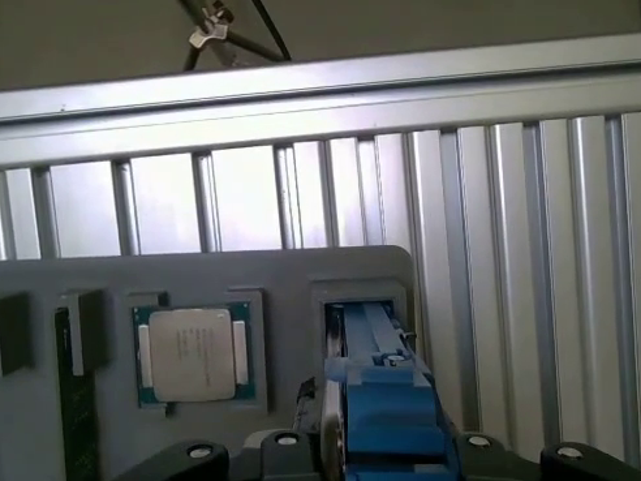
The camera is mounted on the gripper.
depth at the point at (x=431, y=163): 250 mm
depth diff the point at (x=418, y=236) - the point at (x=355, y=476): 155 mm
sensor-to-point at (x=489, y=452) distance: 103 mm
straight-line distance the point at (x=305, y=39) to the point at (x=355, y=476): 968 mm
point-to-point distance the point at (x=489, y=452)–the point at (x=239, y=295): 154 mm
